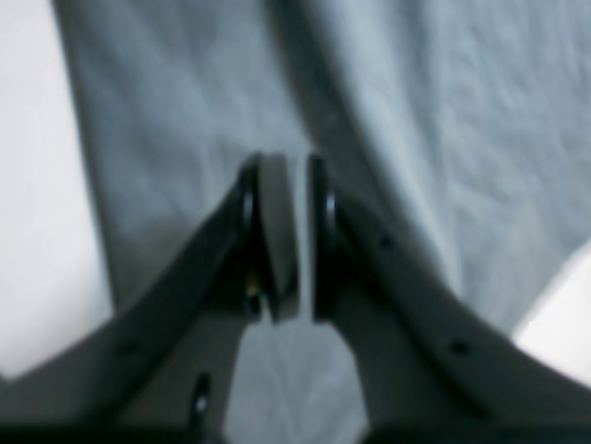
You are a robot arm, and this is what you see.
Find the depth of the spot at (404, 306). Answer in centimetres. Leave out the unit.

6.6

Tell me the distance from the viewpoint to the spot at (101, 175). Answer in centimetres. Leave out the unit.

13.7

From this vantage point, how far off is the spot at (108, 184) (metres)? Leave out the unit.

0.138

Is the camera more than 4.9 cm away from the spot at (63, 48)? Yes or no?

yes

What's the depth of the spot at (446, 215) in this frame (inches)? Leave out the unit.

9.0

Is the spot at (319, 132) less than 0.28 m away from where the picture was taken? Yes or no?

yes

